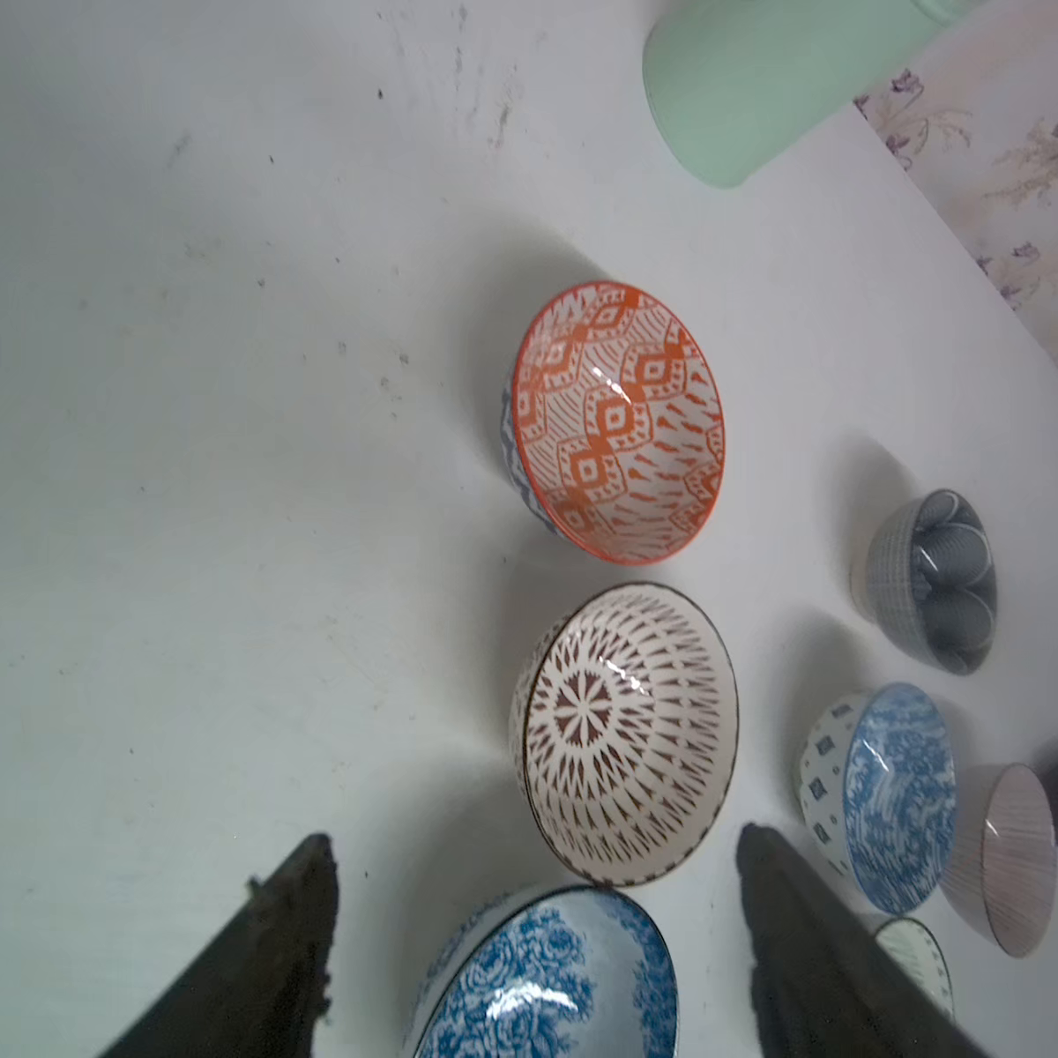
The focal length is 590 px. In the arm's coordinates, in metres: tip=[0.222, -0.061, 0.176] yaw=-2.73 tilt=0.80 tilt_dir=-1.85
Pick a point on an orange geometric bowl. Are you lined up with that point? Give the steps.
Orange geometric bowl: at (613, 406)
Where the gripper would land if lowered straight down: (314, 702)
Offset right in the picture ≈ 0.139 m
Offset up in the picture ≈ 0.130 m
Picture right, in the arm's axes = (cos(yaw), sin(yaw)) = (cos(-2.73), sin(-2.73)) = (-0.916, -0.400)
Picture up, in the arm's axes = (-sin(yaw), cos(yaw)) = (0.400, -0.916)
Move = offset right * picture right + offset up * picture up = 0.139 * (-0.916, -0.400) + 0.130 * (0.400, -0.916) = (-0.075, -0.175) m
New position = tip + move = (0.222, -0.061) + (-0.075, -0.175) = (0.147, -0.236) m
Length of the move = sqrt((-0.075)^2 + (-0.175)^2) = 0.190 m
Lined up (within 0.02 m)? 0.190 >= 0.02, so no
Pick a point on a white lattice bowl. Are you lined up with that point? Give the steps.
White lattice bowl: at (624, 711)
Where the gripper would land if lowered straight down: (314, 702)
Offset right in the picture ≈ 0.142 m
Offset up in the picture ≈ -0.015 m
Picture right, in the arm's axes = (cos(yaw), sin(yaw)) = (cos(-2.73), sin(-2.73)) = (-0.916, -0.400)
Picture up, in the arm's axes = (-sin(yaw), cos(yaw)) = (0.400, -0.916)
Move = offset right * picture right + offset up * picture up = 0.142 * (-0.916, -0.400) + (-0.015) * (0.400, -0.916) = (-0.136, -0.043) m
New position = tip + move = (0.222, -0.061) + (-0.136, -0.043) = (0.086, -0.104) m
Length of the move = sqrt((-0.136)^2 + (-0.043)^2) = 0.143 m
Lined up (within 0.02 m)? 0.143 >= 0.02, so no
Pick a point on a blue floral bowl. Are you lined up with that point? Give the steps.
Blue floral bowl: at (554, 972)
Where the gripper would land if lowered straight down: (314, 702)
Offset right in the picture ≈ 0.102 m
Offset up in the picture ≈ -0.118 m
Picture right, in the arm's axes = (cos(yaw), sin(yaw)) = (cos(-2.73), sin(-2.73)) = (-0.916, -0.400)
Picture up, in the arm's axes = (-sin(yaw), cos(yaw)) = (0.400, -0.916)
Move = offset right * picture right + offset up * picture up = 0.102 * (-0.916, -0.400) + (-0.118) * (0.400, -0.916) = (-0.141, 0.067) m
New position = tip + move = (0.222, -0.061) + (-0.141, 0.067) = (0.081, 0.006) m
Length of the move = sqrt((-0.141)^2 + 0.067^2) = 0.156 m
Lined up (within 0.02 m)? 0.156 >= 0.02, so no
